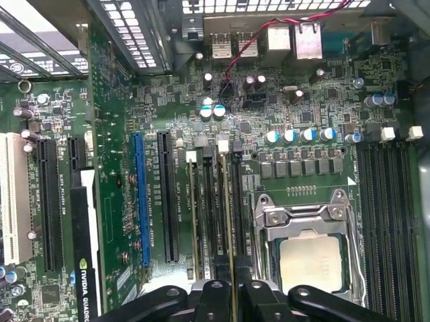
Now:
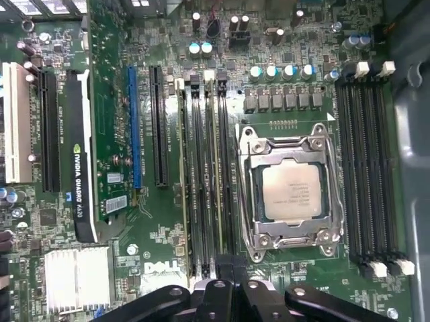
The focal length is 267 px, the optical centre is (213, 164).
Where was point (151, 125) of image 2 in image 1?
[160, 195]
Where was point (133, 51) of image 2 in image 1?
[139, 112]
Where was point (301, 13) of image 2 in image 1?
[321, 72]
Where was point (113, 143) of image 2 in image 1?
[122, 239]
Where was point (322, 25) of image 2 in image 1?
[343, 80]
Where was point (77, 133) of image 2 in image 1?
[83, 246]
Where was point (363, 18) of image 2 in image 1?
[386, 72]
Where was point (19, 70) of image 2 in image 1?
[16, 139]
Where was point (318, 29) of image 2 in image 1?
[339, 86]
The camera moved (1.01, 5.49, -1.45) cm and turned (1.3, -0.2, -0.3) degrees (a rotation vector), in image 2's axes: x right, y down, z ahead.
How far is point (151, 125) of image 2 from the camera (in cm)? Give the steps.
Match in image 1: (160, 195)
Lens distortion: small
Corrected for the turn = (160, 195) rotated by (-1.3, 0.2, 0.3) degrees = (161, 201)
Shift in y = 201 - 125 = 76 px
Pixels from centre = 201 - 164 = 37 px
Depth = (focal length * move down - pixels from centre * move ahead) / shift = (267 * 5.49 - 37 * (-1.45)) / 76 = (1465.83 - (-53.65)) / 76 = 1519.48 / 76 = 20.0 cm
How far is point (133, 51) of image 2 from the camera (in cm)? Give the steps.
Match in image 1: (139, 112)
Lens distortion: small
Corrected for the turn = (139, 112) rotated by (-1.3, 0.2, 0.3) degrees = (141, 118)
Shift in y = 118 - 51 = 67 px
Pixels from centre = 118 - 164 = -46 px
Depth = (focal length * move down - pixels from centre * move ahead) / shift = (267 * 5.49 - (-46) * (-1.45)) / 67 = (1465.83 - 66.7) / 67 = 1399.13 / 67 = 20.9 cm
